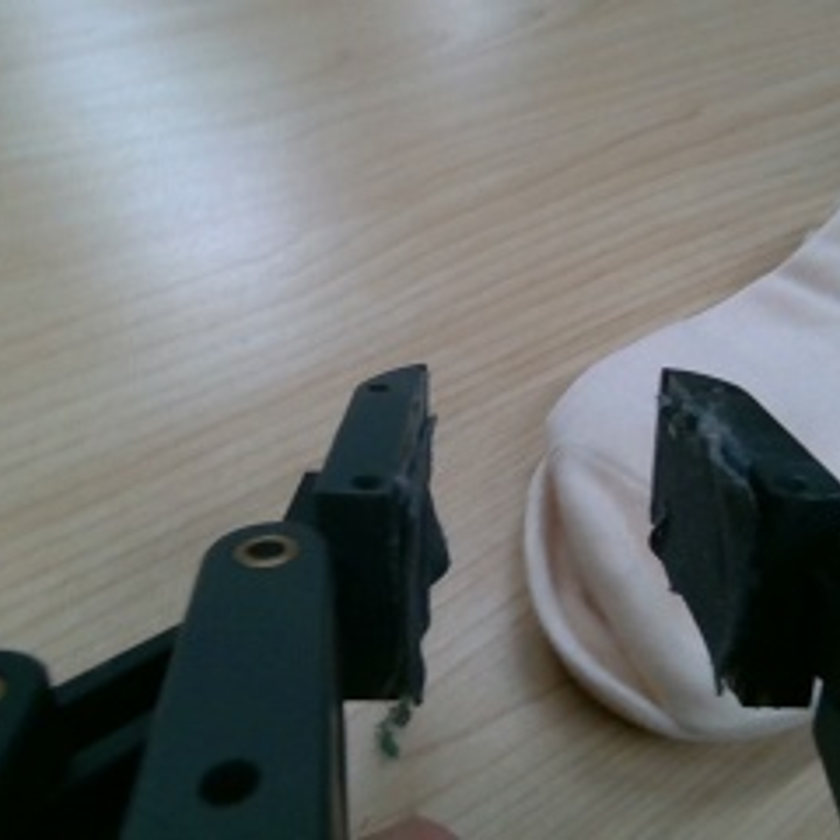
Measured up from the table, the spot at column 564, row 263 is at 0 millimetres.
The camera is 131 millimetres above the table.
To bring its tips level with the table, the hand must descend 40 millimetres.
